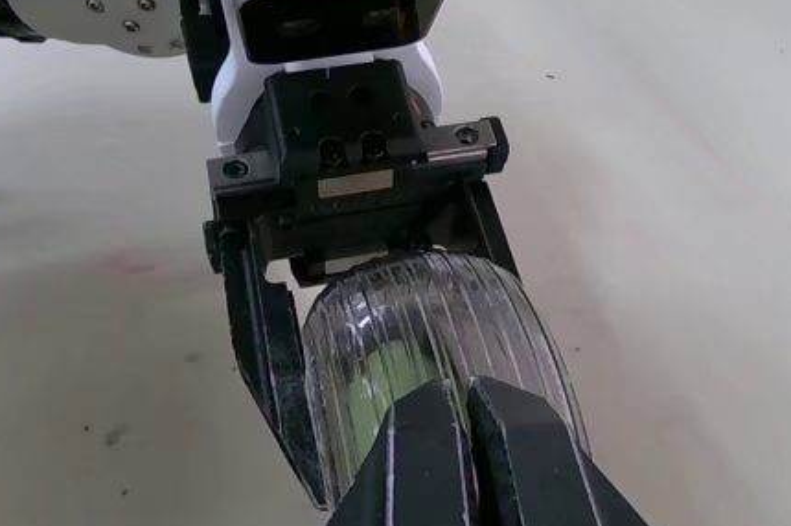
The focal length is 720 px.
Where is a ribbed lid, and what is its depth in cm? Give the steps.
Pixel: (435, 328)
Endpoints: (306, 390), (551, 337)
Apparent size = sqrt((551 - 306)**2 + (390 - 337)**2) = 251 px
Real size ~ 4.6 cm
Depth = focal length * real size / apparent size = 720 * 4.6 / 251 = 13.2 cm
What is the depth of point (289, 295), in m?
0.17
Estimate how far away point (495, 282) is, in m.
0.13
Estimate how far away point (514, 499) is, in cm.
6.8
